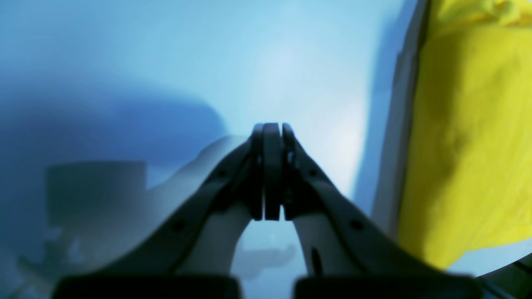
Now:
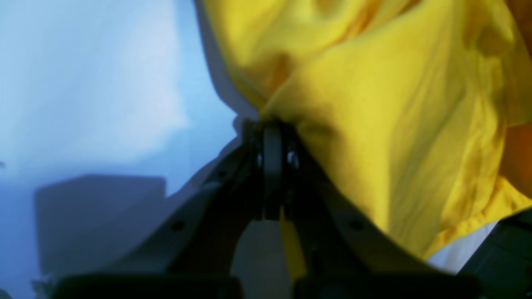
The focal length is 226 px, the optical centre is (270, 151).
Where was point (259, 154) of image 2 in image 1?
on the gripper
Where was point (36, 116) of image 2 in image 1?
out of view
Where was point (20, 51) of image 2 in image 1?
out of view
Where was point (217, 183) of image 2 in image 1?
on the gripper
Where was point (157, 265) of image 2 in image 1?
on the gripper
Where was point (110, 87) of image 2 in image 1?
out of view
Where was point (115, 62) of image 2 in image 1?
out of view
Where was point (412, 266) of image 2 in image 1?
on the gripper
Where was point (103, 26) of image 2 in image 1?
out of view
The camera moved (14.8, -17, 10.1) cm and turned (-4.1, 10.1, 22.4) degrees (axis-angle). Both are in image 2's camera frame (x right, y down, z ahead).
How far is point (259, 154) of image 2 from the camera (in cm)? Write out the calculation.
Match in image 1: it moves with the camera, so can't triangulate
Depth by eye ≈ 9.7 cm
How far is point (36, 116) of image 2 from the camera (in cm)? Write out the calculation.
Match in image 1: out of view, so can't triangulate
Depth by eye ≈ 7.8 cm
